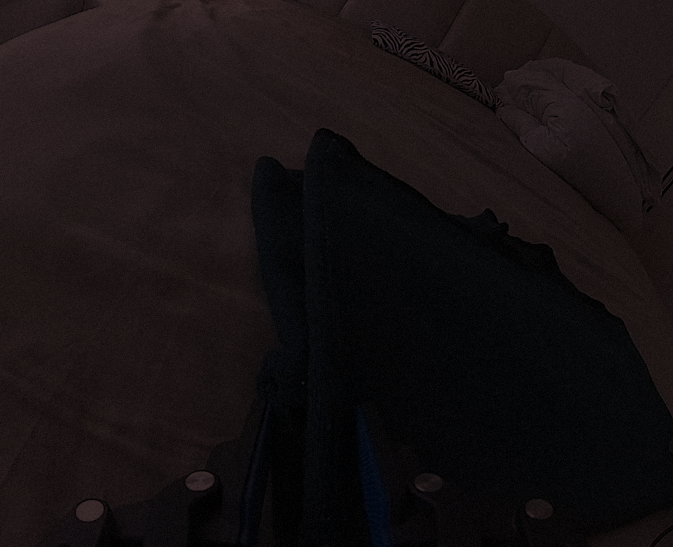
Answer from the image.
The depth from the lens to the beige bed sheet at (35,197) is 131 mm.
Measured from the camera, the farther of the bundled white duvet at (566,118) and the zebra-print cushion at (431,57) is the zebra-print cushion.
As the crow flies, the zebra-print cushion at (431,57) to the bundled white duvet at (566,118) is 588 mm.
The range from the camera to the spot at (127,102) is 224 mm.
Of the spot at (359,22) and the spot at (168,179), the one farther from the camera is the spot at (359,22).
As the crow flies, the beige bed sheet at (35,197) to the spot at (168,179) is 74 mm.
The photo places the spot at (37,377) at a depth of 87 mm.
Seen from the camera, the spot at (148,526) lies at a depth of 53 mm.
